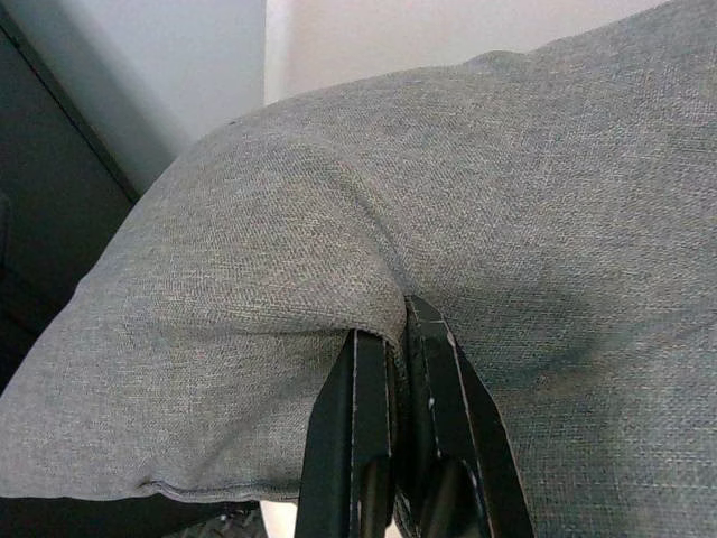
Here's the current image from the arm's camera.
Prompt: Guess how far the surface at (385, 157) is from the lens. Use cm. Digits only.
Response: 12.3

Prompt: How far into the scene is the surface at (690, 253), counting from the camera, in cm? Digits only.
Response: 10.4

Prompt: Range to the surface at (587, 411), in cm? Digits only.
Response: 9.6

